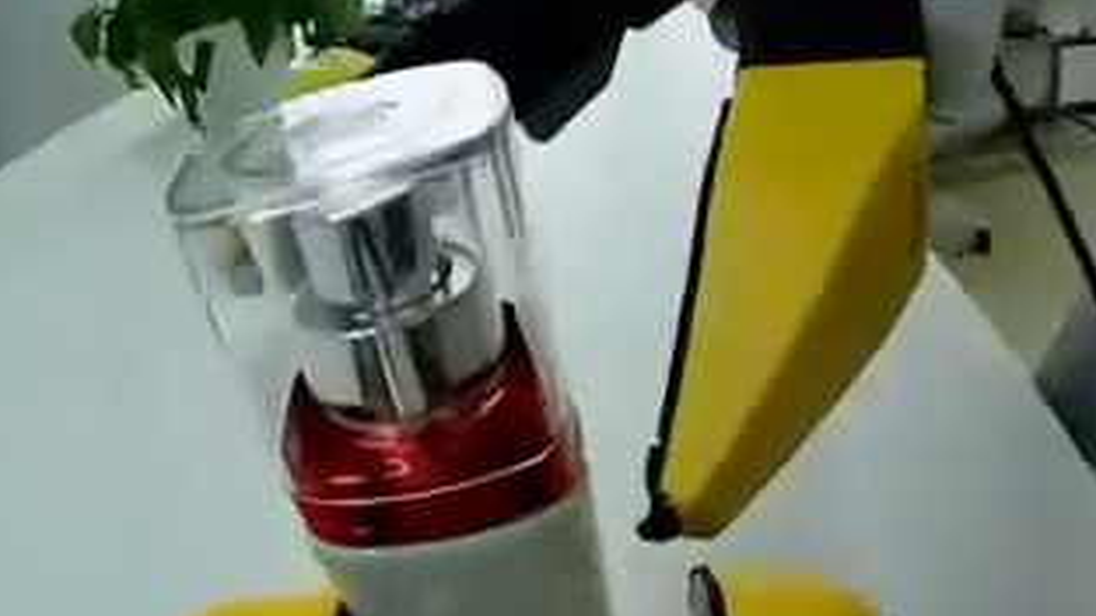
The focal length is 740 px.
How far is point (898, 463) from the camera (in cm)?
21.7
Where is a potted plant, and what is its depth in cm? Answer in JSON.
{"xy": [201, 12], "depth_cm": 78.5}
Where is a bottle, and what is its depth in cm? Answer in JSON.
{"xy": [351, 229], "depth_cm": 6.8}
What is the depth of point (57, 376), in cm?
38.1
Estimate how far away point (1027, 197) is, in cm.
178.8
